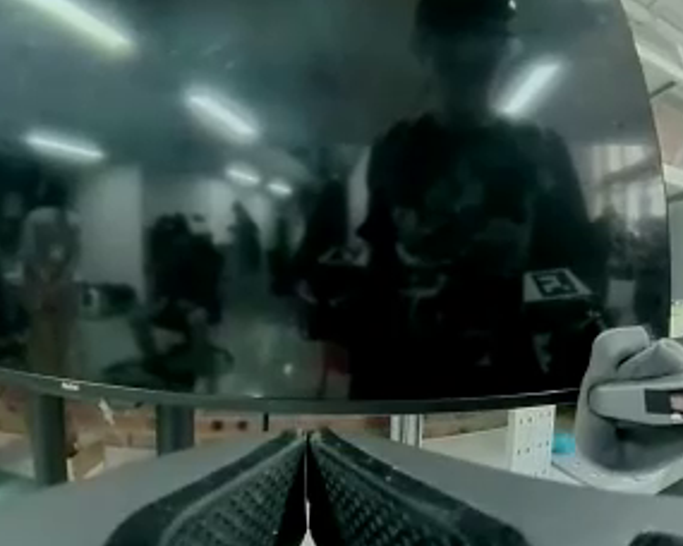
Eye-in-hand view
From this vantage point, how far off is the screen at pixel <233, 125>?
The picture puts the screen at pixel <233, 125> at a depth of 31.6 cm.
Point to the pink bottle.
I can't see the pink bottle here.
